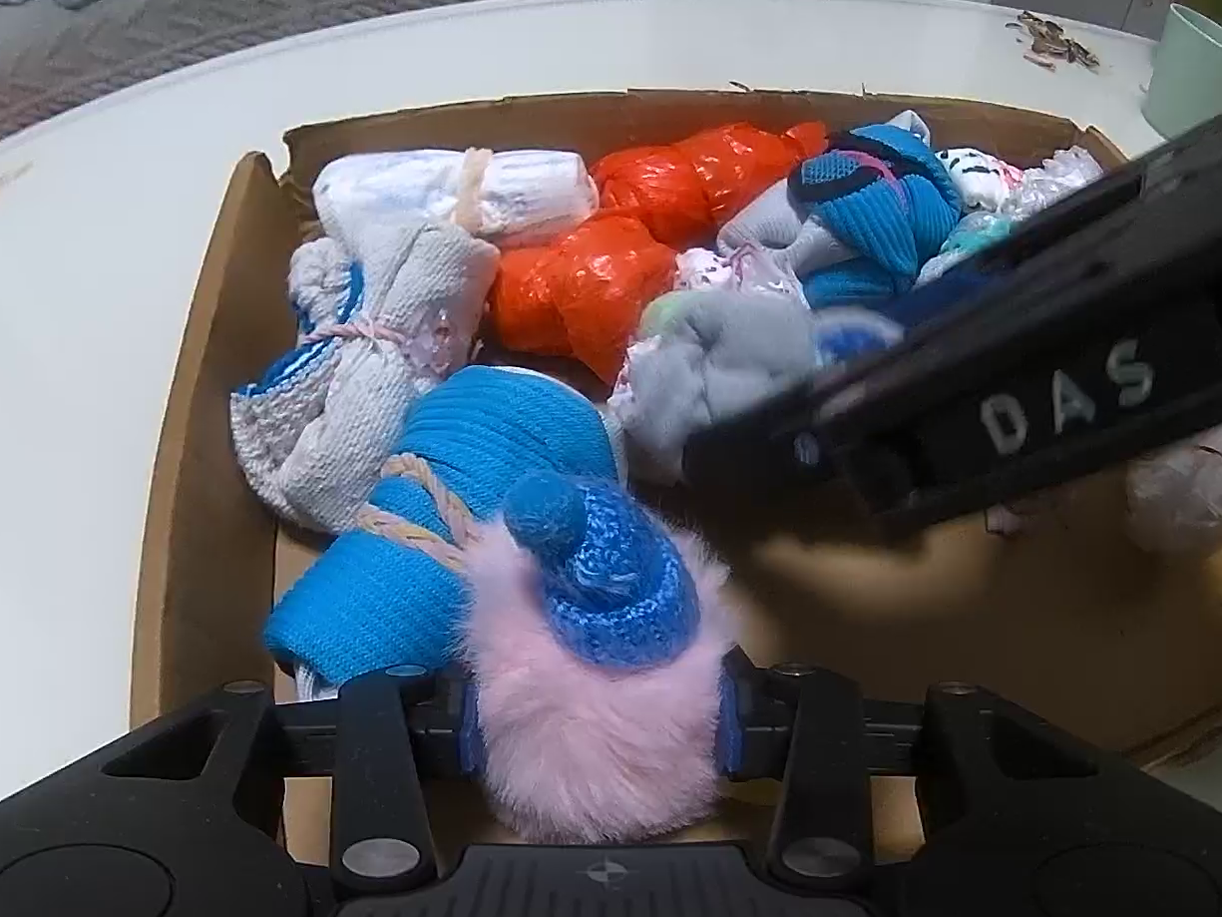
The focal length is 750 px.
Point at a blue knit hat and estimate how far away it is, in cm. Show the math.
Position in the image: (615, 581)
Endpoints: (541, 592), (669, 537)
Apparent size = √((669 - 541)² + (592 - 537)²) = 139 px
Real size ≈ 2.2 cm
Distance = focal length · real size / apparent size = 750 · 2.2 / 139 = 11.9 cm
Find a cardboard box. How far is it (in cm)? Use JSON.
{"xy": [1153, 657], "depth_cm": 17.1}
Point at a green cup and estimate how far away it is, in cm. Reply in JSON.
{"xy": [1192, 67], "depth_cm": 30.1}
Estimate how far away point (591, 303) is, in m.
0.190
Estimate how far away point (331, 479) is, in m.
0.160
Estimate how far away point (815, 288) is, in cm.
21.8
